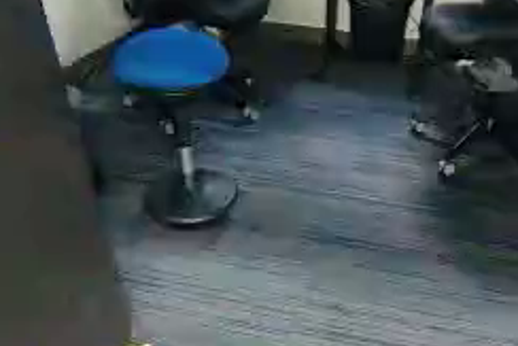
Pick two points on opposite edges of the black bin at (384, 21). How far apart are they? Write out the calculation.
True size: about 32.4 cm
Edges: (350, 18), (407, 23)
Size in the image = sqrt((407 - 350)^2 + (23 - 18)^2) = 57 px
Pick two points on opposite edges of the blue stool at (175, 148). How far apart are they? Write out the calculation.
True size: about 59.6 cm
Edges: (168, 29), (181, 226)
Size in the image = sqrt((181 - 168)^2 + (226 - 29)^2) = 197 px
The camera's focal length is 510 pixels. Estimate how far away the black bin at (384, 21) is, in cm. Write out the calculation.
Distance from the camera = focal length * true size / size in the image = 510 * 32.4 / 57 = 289.9 cm
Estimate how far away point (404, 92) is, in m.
2.65
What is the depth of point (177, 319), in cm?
139.3
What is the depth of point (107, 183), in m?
1.88
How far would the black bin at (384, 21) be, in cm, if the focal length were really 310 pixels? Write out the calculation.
Distance from the camera = focal length * true size / size in the image = 310 * 32.4 / 57 = 176.2 cm
